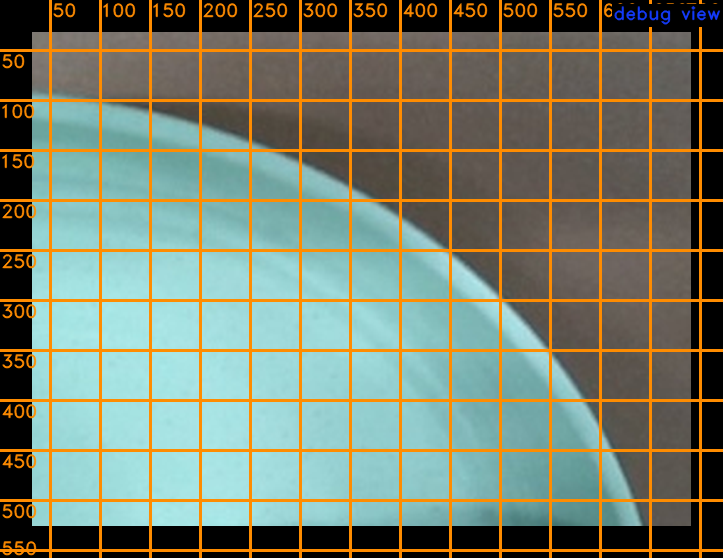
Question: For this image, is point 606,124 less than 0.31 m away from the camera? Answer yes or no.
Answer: Yes.

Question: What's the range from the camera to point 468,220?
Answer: 0.156 m.

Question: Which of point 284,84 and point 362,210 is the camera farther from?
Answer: Point 284,84.

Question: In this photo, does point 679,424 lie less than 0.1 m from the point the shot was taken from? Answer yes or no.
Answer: No.

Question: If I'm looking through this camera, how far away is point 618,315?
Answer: 0.163 m.

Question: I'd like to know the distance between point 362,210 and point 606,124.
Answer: 0.050 m.

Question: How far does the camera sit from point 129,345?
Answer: 0.154 m.

